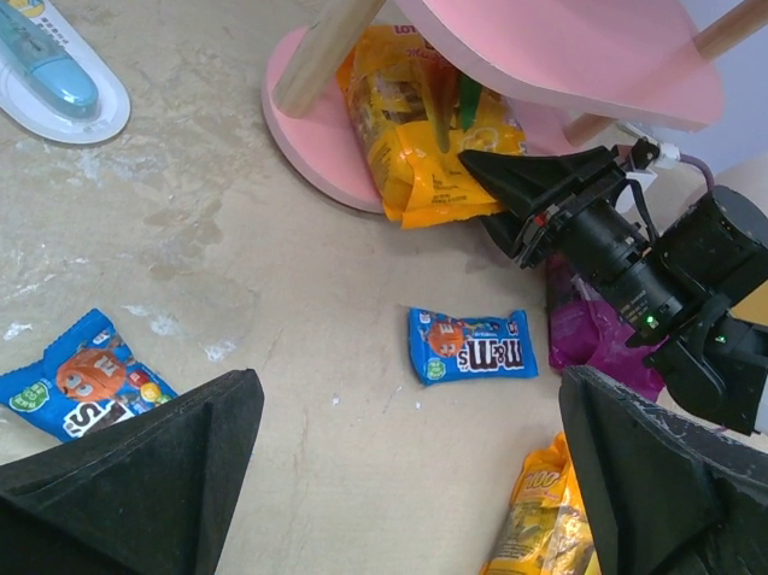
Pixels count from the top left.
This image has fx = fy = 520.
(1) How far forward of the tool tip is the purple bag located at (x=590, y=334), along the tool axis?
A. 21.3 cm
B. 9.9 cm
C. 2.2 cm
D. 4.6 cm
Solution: A.
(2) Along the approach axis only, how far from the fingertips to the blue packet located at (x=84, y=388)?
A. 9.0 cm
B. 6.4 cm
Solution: B.
